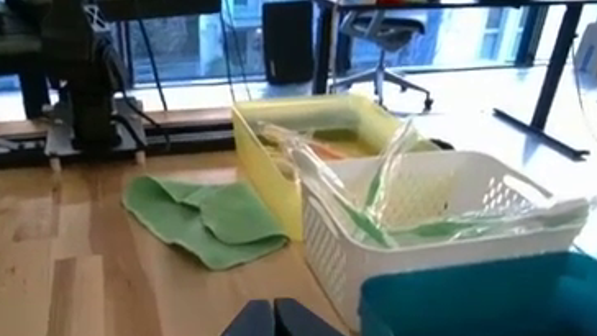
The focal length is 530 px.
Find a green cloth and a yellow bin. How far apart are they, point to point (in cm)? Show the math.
Green cloth: pixel (209, 218), depth ≈ 54.6 cm
Yellow bin: pixel (325, 112), depth ≈ 74.1 cm
Difference across the image ≈ 21.7 cm
Depth difference = 74.1 - 54.6 = 19.5 cm
Straight-line distance = √(difference across the image² + depth difference²) = √(21.7² + 19.5²) = 29.2 cm
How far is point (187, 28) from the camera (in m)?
3.559
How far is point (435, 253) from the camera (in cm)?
36.8
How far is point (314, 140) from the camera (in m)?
0.730
